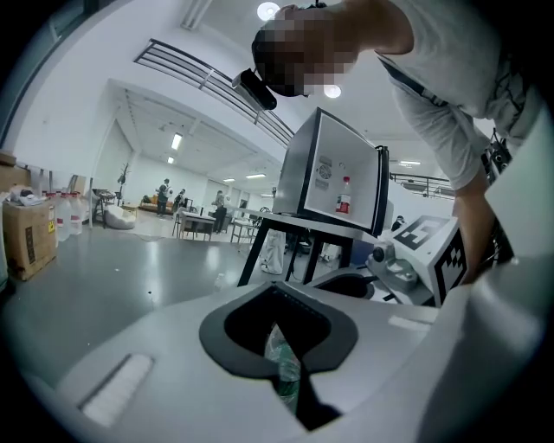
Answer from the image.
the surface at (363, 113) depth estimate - 3.9 meters
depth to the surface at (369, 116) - 3.9 meters
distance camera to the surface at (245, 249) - 2.7 meters
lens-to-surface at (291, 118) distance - 4.0 meters
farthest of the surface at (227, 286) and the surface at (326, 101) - the surface at (326, 101)
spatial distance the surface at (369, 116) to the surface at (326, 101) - 2.0 meters
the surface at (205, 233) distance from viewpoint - 2.6 meters
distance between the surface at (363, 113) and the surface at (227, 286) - 7.1 meters
